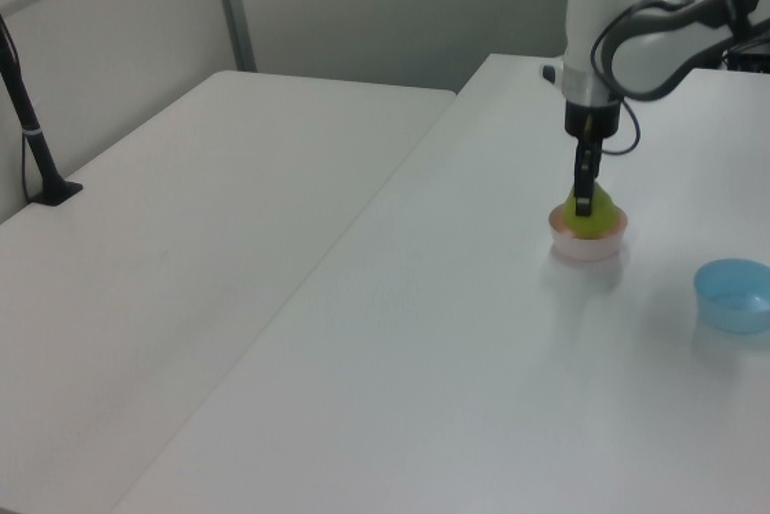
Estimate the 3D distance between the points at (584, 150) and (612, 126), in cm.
4.9
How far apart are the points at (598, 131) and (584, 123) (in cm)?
2.2
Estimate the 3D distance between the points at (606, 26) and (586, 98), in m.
0.098
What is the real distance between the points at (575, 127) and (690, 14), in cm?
25.8
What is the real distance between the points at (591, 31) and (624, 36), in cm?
10.0
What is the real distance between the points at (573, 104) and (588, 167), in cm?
8.9
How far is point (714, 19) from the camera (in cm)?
90.4
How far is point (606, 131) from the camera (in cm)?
113.6
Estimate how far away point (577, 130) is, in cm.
114.0
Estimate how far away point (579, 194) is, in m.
1.175
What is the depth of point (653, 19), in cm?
93.9
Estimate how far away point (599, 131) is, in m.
1.133
